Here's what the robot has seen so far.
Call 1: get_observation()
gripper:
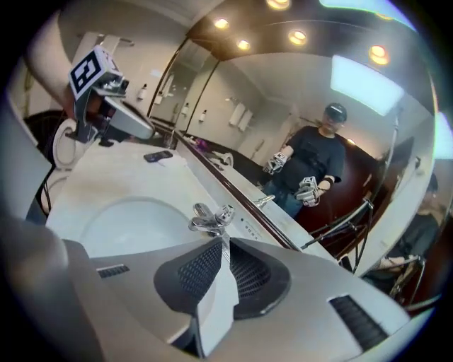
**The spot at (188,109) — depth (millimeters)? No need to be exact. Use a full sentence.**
In camera coordinates, the spot at (188,109) has a depth of 1162 millimeters.

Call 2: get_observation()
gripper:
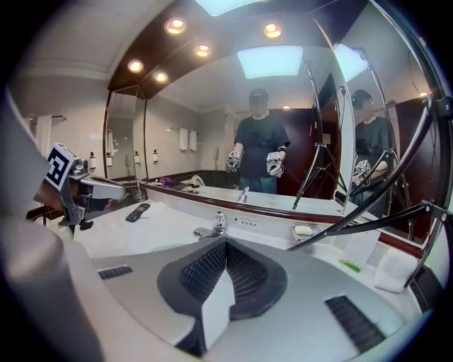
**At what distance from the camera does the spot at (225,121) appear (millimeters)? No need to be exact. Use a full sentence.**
In this image, the depth of the spot at (225,121) is roughly 1855 millimeters.

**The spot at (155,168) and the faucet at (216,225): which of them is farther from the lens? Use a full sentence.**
Measured from the camera, the farther of the spot at (155,168) and the faucet at (216,225) is the spot at (155,168).

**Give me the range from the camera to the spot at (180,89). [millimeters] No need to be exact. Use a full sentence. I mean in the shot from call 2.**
The distance between the camera and the spot at (180,89) comes out to 1253 millimeters.

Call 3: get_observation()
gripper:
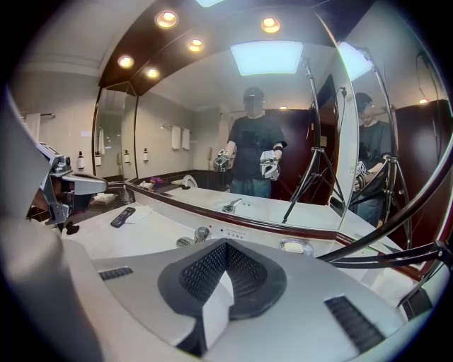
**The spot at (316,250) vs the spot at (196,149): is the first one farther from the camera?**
Nope

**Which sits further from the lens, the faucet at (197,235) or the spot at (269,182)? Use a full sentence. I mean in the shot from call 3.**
Of the spot at (269,182) and the faucet at (197,235), the camera is farther from the spot at (269,182).

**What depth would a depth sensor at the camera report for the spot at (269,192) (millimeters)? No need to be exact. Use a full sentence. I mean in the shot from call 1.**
From where the picture was taken, the spot at (269,192) is about 984 millimeters away.

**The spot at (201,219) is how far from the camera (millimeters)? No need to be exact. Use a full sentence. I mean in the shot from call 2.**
The z-distance from the camera to the spot at (201,219) is 540 millimeters.

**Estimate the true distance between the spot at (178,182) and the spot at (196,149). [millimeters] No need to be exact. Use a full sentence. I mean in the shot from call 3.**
In the real scene, the spot at (178,182) and the spot at (196,149) are separated by 792 millimeters, point to point.

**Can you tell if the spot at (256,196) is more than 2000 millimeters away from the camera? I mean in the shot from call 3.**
Nope

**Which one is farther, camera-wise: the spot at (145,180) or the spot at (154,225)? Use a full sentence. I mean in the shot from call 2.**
Of the spot at (145,180) and the spot at (154,225), the one with the larger depth is the spot at (145,180).

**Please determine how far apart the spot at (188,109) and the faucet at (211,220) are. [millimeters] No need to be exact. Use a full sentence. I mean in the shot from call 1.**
The distance from the spot at (188,109) to the faucet at (211,220) is 1428 millimeters.

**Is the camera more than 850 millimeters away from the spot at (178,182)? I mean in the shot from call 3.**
Yep

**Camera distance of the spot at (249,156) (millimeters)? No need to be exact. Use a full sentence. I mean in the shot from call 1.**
The z-distance from the camera to the spot at (249,156) is 1984 millimeters.

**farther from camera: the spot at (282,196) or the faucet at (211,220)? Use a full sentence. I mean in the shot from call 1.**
Of the pair the spot at (282,196) and the faucet at (211,220), the one farther out is the spot at (282,196).

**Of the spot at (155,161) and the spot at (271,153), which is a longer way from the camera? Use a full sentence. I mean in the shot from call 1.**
In terms of distance to the camera, between the spot at (155,161) and the spot at (271,153) the larger belongs to the spot at (271,153).

